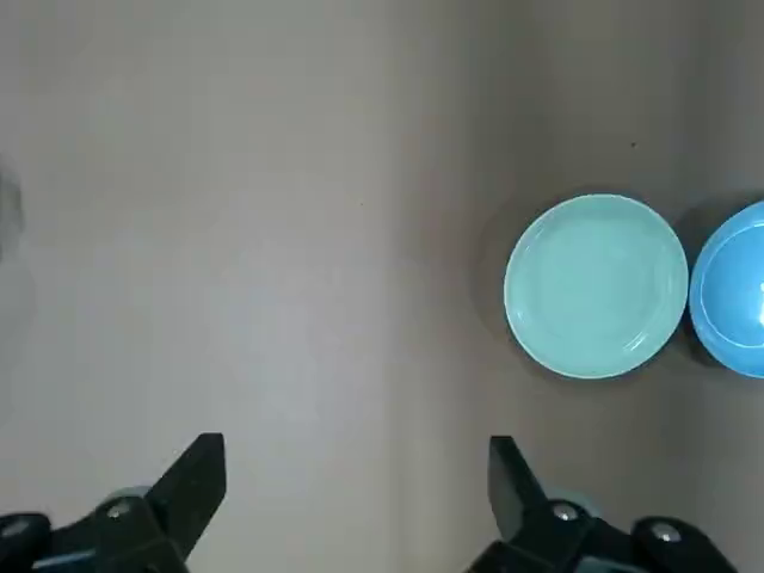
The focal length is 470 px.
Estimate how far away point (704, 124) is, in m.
0.494
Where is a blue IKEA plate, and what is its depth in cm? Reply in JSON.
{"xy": [735, 289], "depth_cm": 50.8}
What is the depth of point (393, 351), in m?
0.524
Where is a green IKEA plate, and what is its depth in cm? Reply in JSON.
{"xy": [597, 284], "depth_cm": 51.0}
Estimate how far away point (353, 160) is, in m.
0.498
